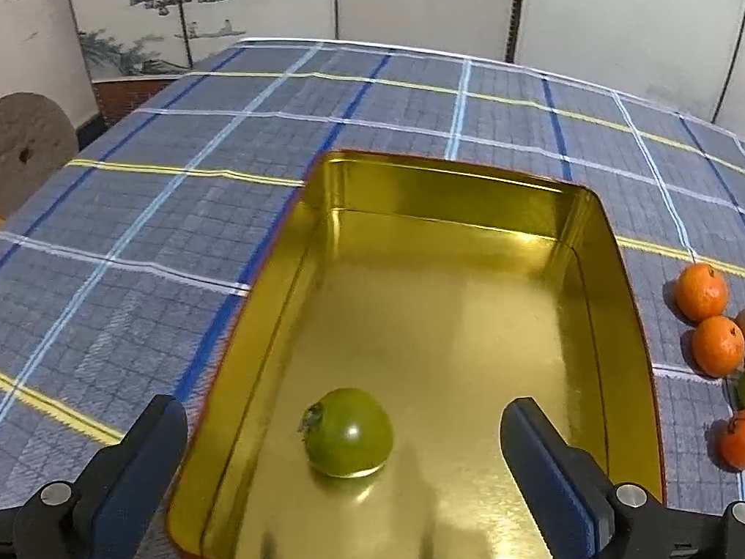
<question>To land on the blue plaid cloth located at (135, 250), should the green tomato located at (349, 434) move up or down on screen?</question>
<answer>up</answer>
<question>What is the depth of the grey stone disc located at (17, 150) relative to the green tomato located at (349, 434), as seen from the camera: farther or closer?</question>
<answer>farther</answer>
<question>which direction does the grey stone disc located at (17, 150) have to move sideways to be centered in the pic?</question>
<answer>right</answer>
